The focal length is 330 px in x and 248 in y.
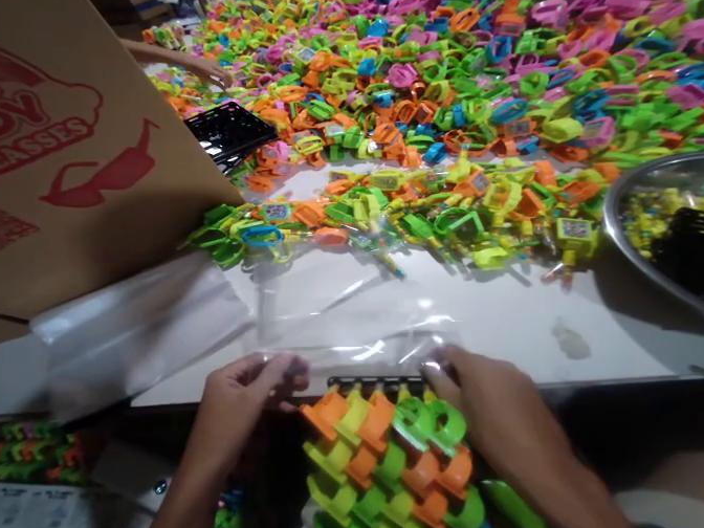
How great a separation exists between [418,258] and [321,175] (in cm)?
31.4

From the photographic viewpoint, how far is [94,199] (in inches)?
15.49

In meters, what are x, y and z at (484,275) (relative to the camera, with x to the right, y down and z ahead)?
(0.181, 0.018, 0.483)

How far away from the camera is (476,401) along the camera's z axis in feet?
1.046

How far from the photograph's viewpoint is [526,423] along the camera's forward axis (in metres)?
0.307

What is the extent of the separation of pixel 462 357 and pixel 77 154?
0.513 m

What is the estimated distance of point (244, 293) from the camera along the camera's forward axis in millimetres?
509

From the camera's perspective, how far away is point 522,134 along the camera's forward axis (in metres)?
0.585

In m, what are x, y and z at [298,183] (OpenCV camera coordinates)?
(-0.110, -0.218, 0.636)

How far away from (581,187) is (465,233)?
7.40 inches

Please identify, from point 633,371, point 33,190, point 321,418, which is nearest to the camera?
point 321,418

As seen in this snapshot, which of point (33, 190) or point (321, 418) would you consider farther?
point (33, 190)

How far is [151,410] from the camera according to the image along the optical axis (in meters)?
0.439

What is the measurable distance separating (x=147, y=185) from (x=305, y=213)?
0.236 m

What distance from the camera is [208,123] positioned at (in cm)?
52.8

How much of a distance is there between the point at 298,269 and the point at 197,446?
0.939ft

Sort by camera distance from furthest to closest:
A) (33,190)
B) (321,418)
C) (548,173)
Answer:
(548,173)
(33,190)
(321,418)

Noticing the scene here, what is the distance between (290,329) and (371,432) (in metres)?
0.213

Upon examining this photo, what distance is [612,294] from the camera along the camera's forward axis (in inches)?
17.93

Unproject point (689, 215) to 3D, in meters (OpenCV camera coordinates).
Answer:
(0.393, -0.079, 0.409)

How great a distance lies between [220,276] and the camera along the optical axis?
1.713 ft

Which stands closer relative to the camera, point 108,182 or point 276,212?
point 108,182

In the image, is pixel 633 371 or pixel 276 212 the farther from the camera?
pixel 276 212
